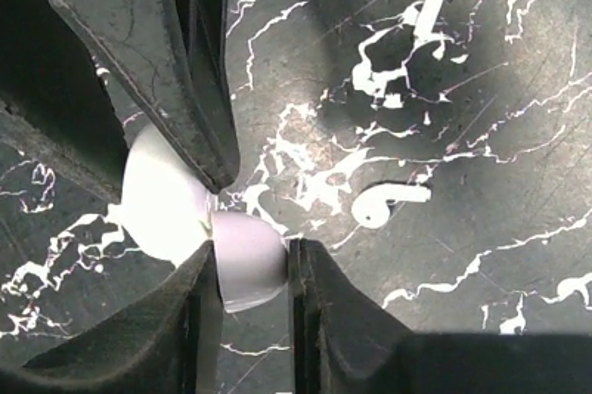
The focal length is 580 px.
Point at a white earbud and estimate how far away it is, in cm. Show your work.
Position in the image: (371, 207)
Opposite edges: (354, 219), (415, 185)
Size in pixels = sqrt((415 - 354)^2 + (219 - 185)^2) = 70 px
True size: about 2.9 cm
Depth = focal length * true size / size in pixels = 580 * 2.9 / 70 = 24.0 cm
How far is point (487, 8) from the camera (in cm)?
21.9
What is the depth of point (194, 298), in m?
0.11
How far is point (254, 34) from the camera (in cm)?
24.7
